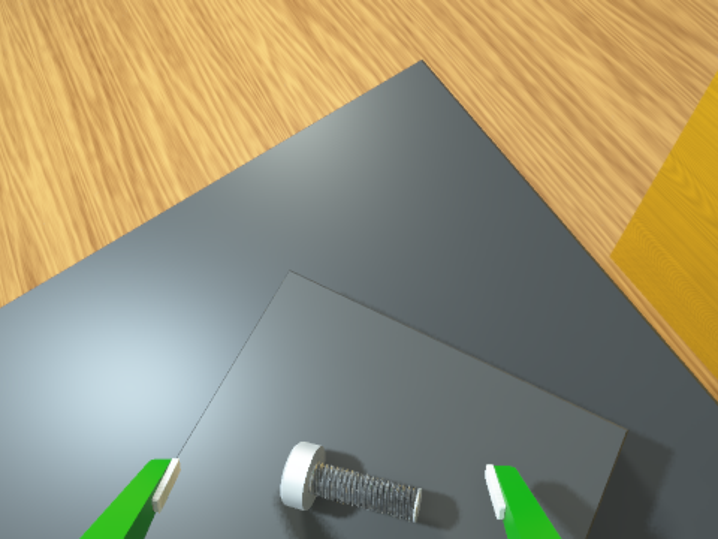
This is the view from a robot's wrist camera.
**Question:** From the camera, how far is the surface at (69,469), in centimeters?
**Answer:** Close to 26.1cm.

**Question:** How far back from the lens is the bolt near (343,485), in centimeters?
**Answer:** The bolt near (343,485) sits about 19.3cm away.

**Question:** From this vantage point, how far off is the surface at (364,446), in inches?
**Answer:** The camera is 8.3in from the surface at (364,446).

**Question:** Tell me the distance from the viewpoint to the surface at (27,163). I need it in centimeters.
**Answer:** The surface at (27,163) sits about 141.4cm away.

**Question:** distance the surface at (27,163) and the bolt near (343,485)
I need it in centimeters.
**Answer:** 152.7cm or so.

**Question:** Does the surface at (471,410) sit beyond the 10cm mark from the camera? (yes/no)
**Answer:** yes

